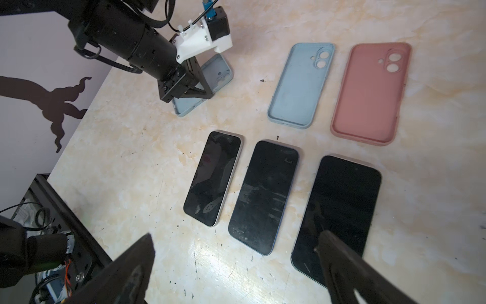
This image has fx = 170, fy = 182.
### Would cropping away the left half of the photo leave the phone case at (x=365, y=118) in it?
yes

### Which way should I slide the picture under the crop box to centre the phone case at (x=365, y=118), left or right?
left

